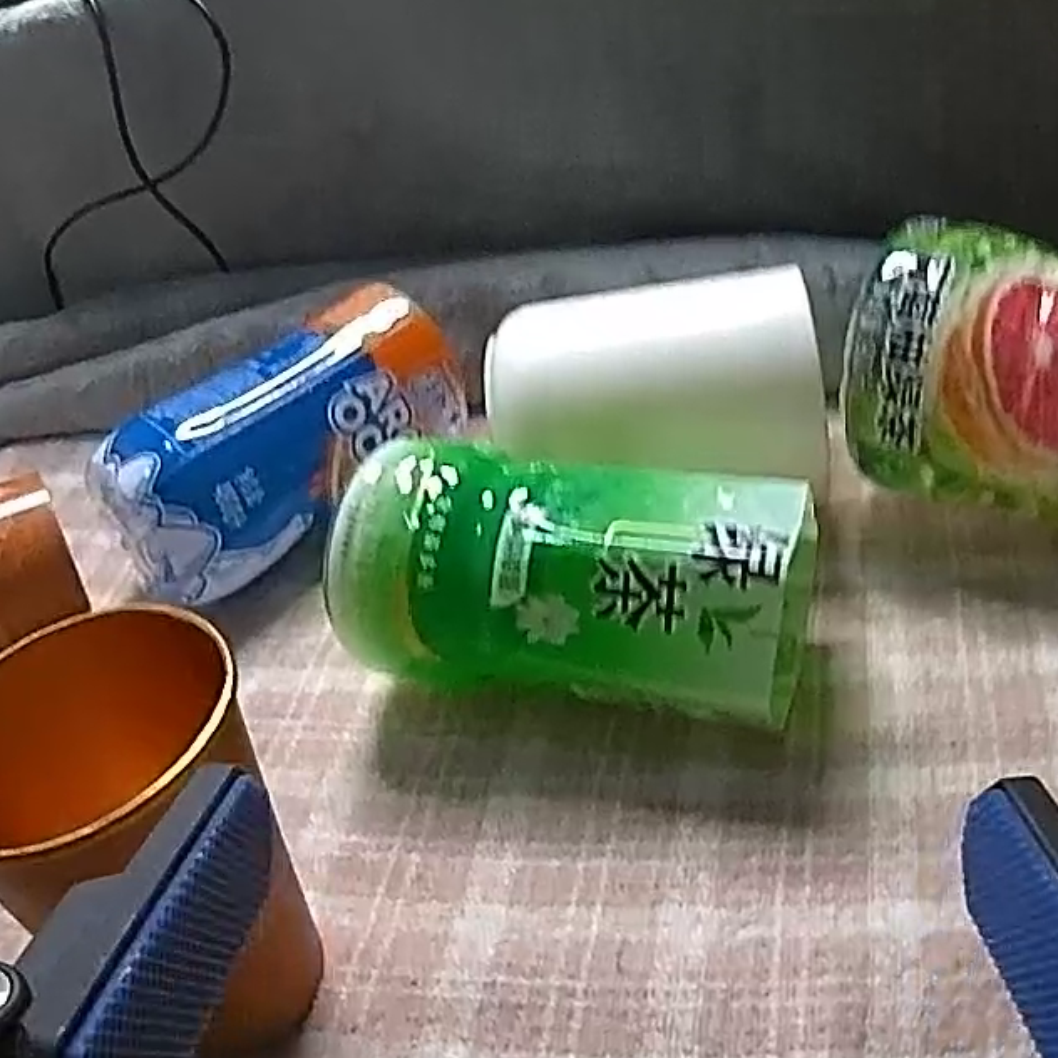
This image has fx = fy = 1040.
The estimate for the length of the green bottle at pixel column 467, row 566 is 0.12 metres.
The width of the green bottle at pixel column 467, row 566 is 0.05 metres.
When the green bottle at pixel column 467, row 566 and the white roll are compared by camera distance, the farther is the white roll.
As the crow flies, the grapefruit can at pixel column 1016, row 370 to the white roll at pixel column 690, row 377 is 0.09 metres.
